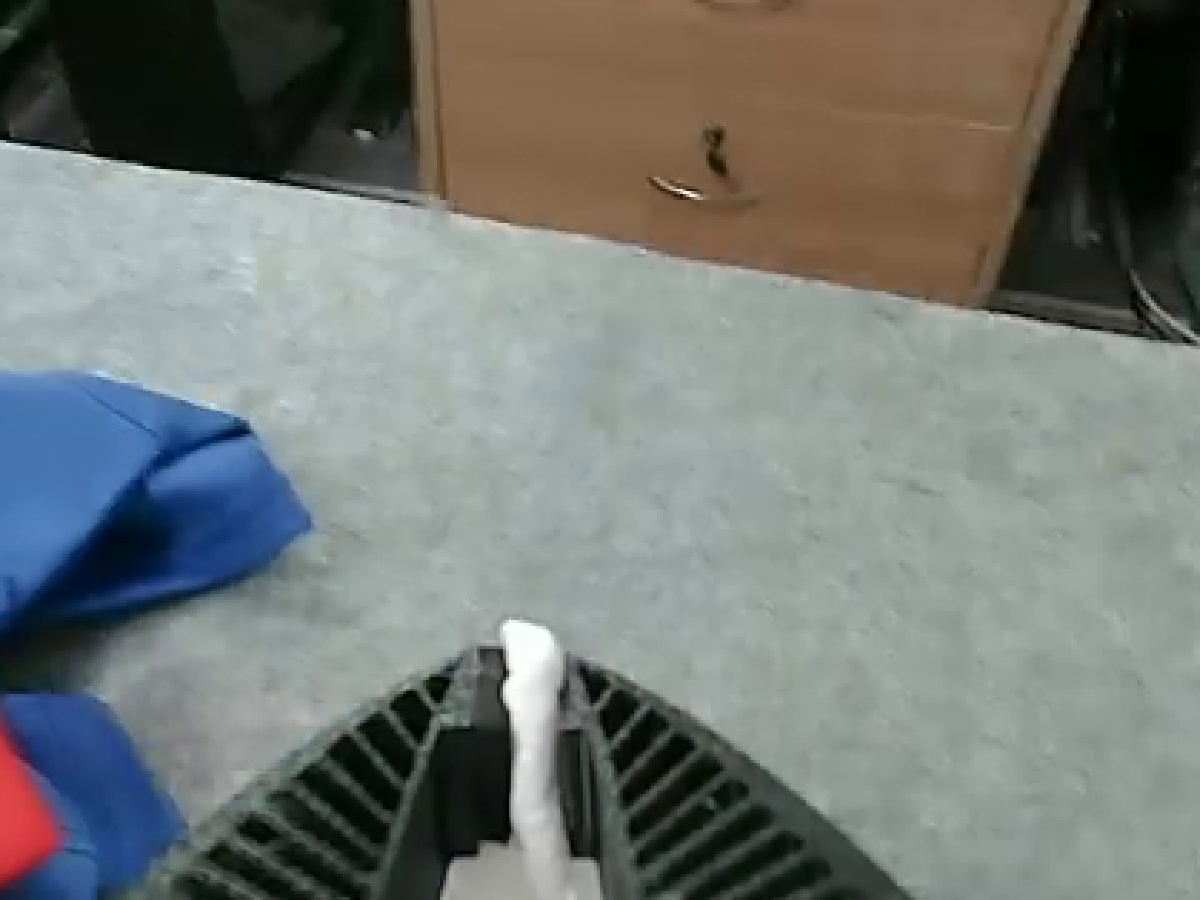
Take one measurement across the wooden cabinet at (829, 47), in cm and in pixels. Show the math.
Physical size ≈ 56.1 cm
Opposite edges: (418, 47), (1072, 47)
Apparent size = 1072 - 418 = 654 px
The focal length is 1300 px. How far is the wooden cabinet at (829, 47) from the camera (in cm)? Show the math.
Distance = focal length · physical size / apparent size = 1300 · 56.1 / 654 = 111.5 cm
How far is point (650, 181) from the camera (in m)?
1.230
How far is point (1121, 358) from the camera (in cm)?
37.9
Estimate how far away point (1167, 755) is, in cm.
28.5
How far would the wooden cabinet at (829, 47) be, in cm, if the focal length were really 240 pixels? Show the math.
Distance = focal length · physical size / apparent size = 240 · 56.1 / 654 = 20.6 cm
